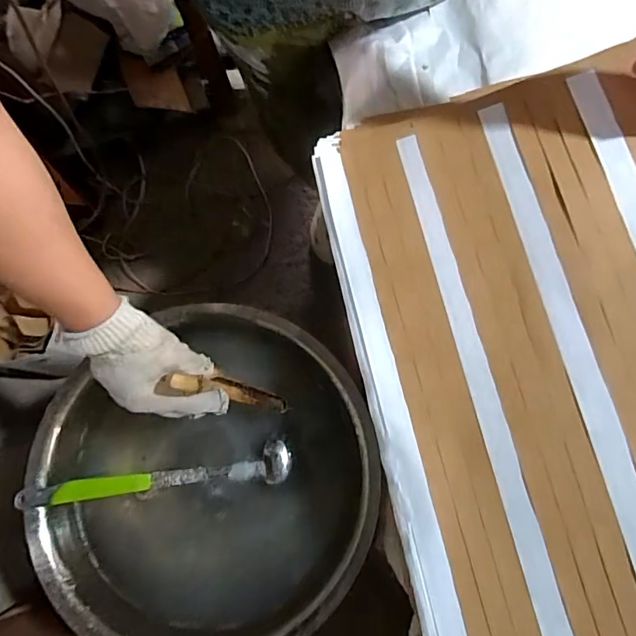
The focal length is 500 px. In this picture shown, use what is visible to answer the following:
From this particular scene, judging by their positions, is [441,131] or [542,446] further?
[441,131]

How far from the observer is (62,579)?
21.24 inches

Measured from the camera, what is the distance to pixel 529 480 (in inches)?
16.33

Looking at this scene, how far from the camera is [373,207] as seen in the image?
1.613ft

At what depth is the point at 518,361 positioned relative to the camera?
0.433 meters

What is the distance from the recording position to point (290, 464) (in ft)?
1.936

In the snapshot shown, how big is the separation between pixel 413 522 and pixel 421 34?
0.526 m

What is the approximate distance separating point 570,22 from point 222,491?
673 millimetres

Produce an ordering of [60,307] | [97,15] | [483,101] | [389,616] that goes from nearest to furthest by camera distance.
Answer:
[60,307] → [483,101] → [389,616] → [97,15]

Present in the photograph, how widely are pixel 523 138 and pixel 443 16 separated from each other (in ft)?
0.700

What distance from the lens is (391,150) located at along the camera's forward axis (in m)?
0.500

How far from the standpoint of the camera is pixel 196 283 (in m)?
1.163

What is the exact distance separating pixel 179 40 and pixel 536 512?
3.379 ft

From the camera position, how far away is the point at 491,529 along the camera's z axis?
0.419 m

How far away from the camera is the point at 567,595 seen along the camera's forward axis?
39.3 cm

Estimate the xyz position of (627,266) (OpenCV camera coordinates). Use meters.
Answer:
(0.268, -0.045, 0.412)

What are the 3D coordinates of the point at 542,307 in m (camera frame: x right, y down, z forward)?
(0.201, -0.009, 0.431)

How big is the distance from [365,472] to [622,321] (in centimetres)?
29.3

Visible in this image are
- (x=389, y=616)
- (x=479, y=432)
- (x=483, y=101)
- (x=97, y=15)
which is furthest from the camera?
(x=97, y=15)

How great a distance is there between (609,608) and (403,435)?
0.675 ft

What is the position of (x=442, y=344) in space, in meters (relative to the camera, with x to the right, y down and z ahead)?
(0.117, 0.025, 0.454)

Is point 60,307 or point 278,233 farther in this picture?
point 278,233

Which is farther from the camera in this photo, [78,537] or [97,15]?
[97,15]
